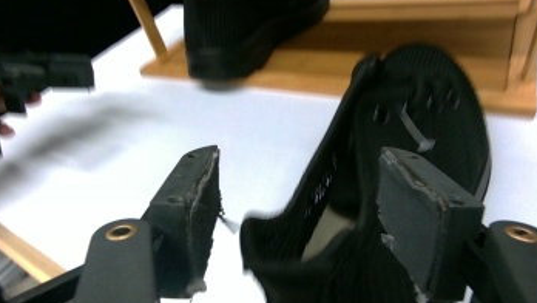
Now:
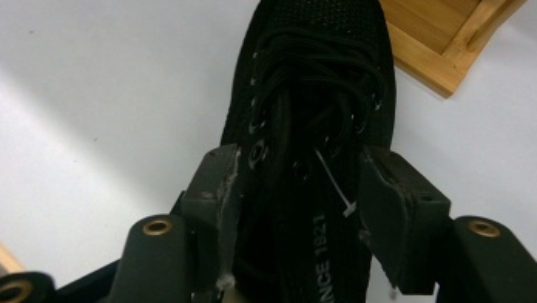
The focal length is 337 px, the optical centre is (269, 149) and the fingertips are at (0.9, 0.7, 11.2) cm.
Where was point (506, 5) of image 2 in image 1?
[532, 49]
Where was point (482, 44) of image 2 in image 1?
[534, 74]
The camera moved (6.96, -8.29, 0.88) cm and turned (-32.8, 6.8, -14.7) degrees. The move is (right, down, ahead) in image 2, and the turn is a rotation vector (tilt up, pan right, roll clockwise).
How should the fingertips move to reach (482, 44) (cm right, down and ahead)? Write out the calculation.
In image 1: (534, 74)
Lens distortion: small
With the camera's turn undone = (534, 74) rotated by (32.8, -6.8, 14.7) degrees = (573, -73)
Disparity in y = -73 - 44 = -117 px
Pixels from centre = -73 - 149 = -222 px
Depth = (focal length · move down - pixels from centre · move ahead) / disparity = (337 · (-8.29) - (-222) · 0.88) / (-117) = (-2793.73 - (-195.36)) / (-117) = -2598.37 / (-117) = 22.2 cm
Right of the camera ≈ 14.2 cm
Down from the camera ≈ -7.0 cm
From the fingertips = (right, down, depth) - fingertips = (14.2, -7.0, 22.2) - (0.9, 0.7, 11.2) = (13.3, -7.7, 11.0) cm
If I closed now, would that point be between the fingertips? no
